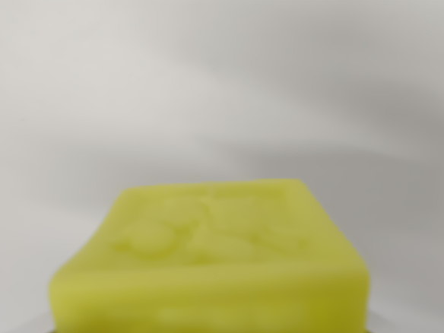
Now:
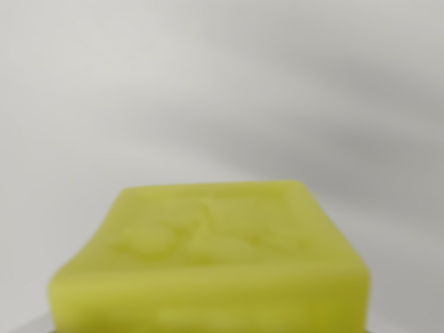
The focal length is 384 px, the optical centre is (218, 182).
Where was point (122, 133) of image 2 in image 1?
[52, 180]
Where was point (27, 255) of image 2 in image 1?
out of view
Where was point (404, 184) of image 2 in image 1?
out of view
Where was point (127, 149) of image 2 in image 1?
[62, 206]
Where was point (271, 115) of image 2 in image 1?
[307, 151]
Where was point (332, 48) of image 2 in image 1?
[417, 34]
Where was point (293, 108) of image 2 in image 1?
[343, 138]
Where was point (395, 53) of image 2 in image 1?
out of view
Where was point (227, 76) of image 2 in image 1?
[231, 84]
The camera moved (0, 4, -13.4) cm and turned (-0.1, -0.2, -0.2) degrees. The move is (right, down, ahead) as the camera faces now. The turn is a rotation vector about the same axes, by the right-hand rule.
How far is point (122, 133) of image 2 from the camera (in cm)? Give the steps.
In image 1: (52, 180)
Lens distortion: small
Without the rotation = (52, 180) rotated by (0.1, 0.2, 0.2) degrees = (54, 179)
Disparity in x = 54 - 122 = -68 px
Pixels from centre = 54 - 218 = -164 px
Depth = (focal length * move right - pixels from centre * move ahead) / disparity = (384 * 0 - (-164) * (-13.4)) / (-68) = (0 - 2197.6) / (-68) = -2197.6 / (-68) = 32.3 cm
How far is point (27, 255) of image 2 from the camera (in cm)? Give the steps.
In image 1: out of view, so can't triangulate
Depth: about 36.2 cm
